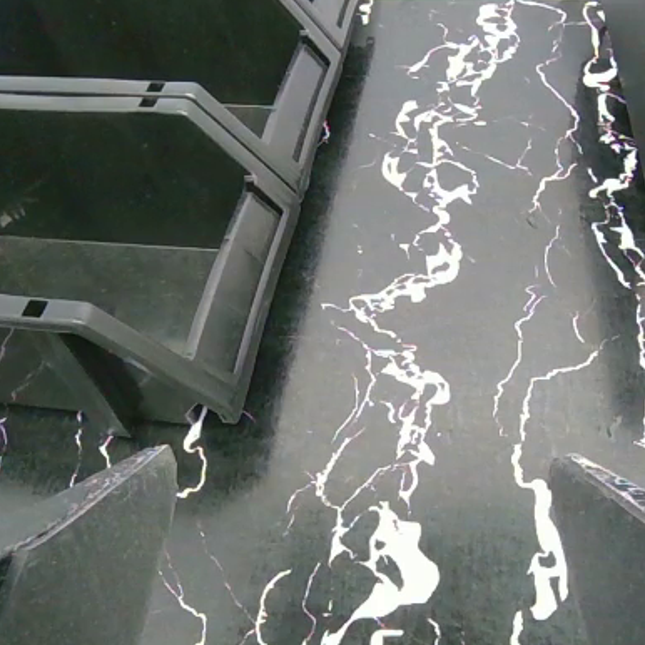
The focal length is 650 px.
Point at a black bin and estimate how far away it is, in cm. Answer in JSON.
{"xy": [67, 253], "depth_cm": 33.0}
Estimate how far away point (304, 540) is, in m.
0.242
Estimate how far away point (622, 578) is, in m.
0.108
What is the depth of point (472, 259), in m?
0.317
